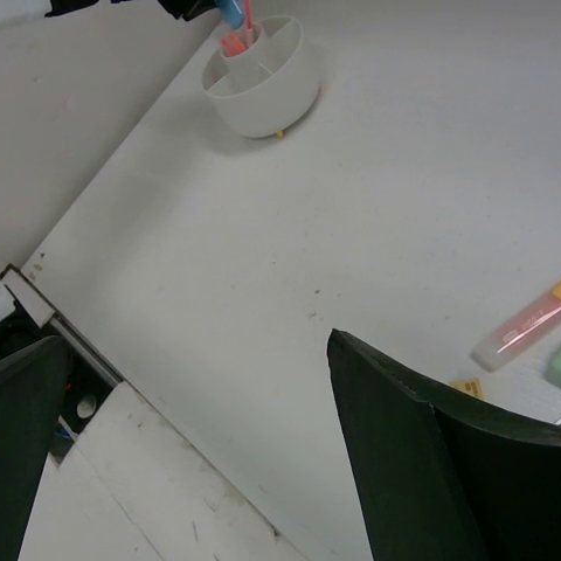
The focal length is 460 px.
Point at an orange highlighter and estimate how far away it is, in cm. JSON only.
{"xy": [558, 304], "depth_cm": 36.0}
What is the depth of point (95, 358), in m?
0.62
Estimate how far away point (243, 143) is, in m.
0.67
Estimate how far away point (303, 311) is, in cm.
48.6
